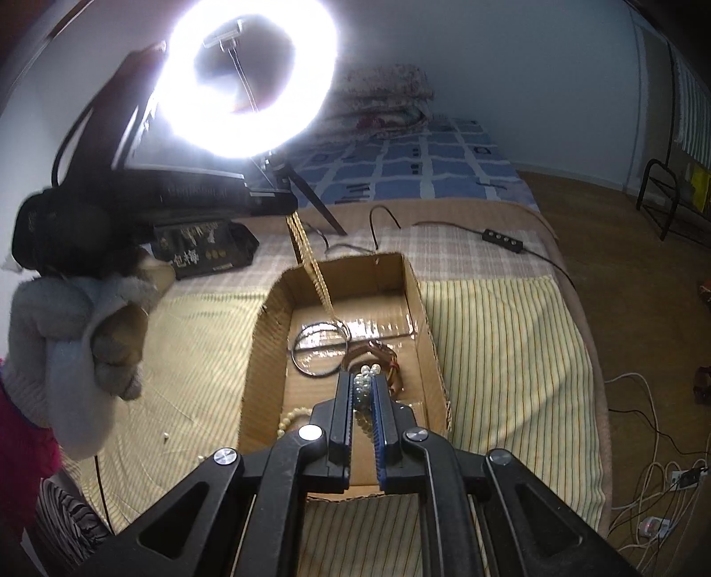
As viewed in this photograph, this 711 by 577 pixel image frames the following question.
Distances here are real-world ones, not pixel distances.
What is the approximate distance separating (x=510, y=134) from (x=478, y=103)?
0.27m

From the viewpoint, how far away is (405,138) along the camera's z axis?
0.91 m

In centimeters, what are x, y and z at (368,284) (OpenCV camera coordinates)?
(1.5, -3.2, 36.2)

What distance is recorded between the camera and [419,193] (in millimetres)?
579

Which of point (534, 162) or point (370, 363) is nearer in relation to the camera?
point (370, 363)

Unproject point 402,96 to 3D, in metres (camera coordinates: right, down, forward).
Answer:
(0.169, -0.788, 0.781)

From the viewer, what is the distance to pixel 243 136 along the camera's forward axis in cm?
31.6

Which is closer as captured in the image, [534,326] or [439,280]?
[534,326]

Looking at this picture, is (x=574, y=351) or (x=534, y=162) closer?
(x=574, y=351)

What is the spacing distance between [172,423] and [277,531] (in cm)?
36.6

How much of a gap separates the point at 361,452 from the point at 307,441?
0.621 ft

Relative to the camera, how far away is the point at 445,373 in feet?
0.90

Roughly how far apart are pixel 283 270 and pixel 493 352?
1.162 ft

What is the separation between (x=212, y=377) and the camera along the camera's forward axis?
33.3 cm

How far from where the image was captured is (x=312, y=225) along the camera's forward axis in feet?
1.77

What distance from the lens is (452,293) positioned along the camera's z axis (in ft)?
1.13

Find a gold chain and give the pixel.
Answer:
(311, 266)

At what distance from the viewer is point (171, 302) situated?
0.47 meters
